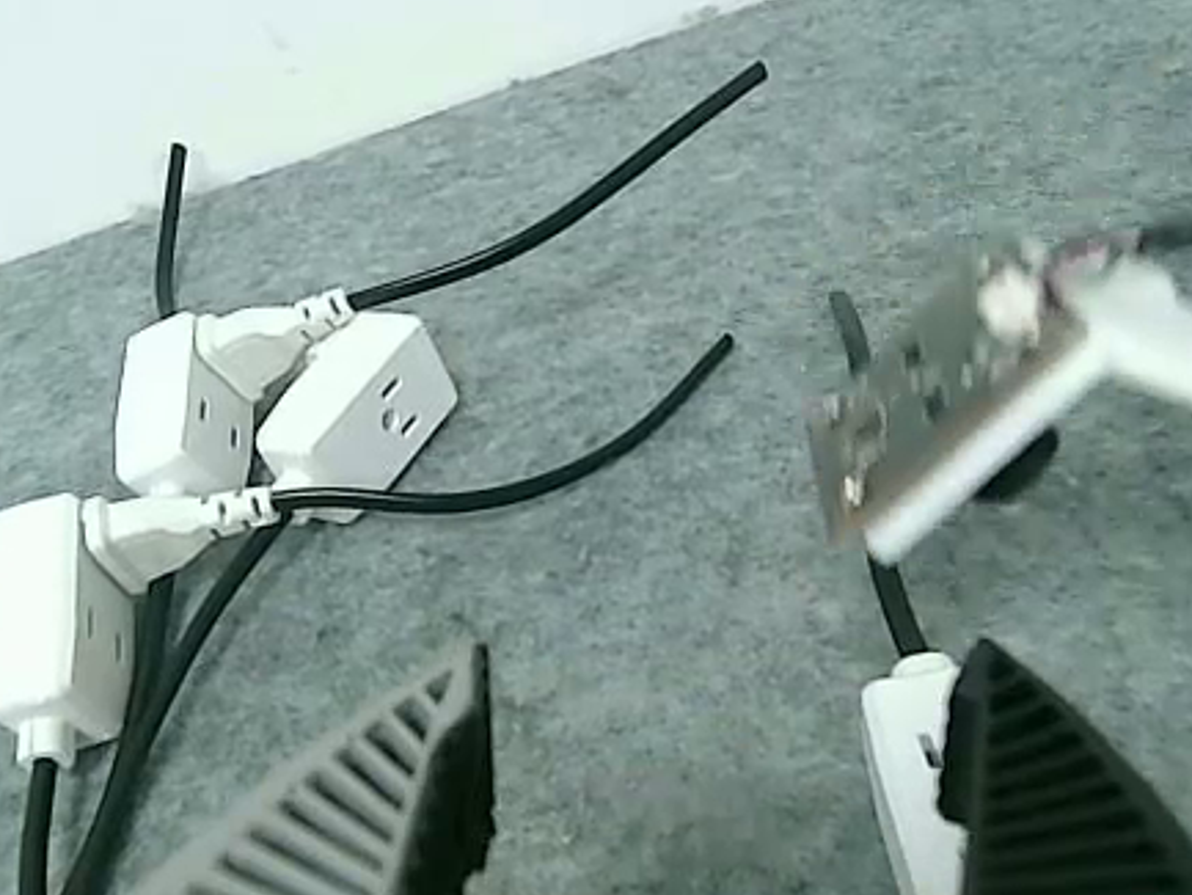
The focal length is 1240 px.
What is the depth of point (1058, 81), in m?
0.39
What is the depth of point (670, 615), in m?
0.26
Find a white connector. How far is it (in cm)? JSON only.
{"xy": [359, 414], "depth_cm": 29.1}
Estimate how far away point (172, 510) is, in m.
0.27
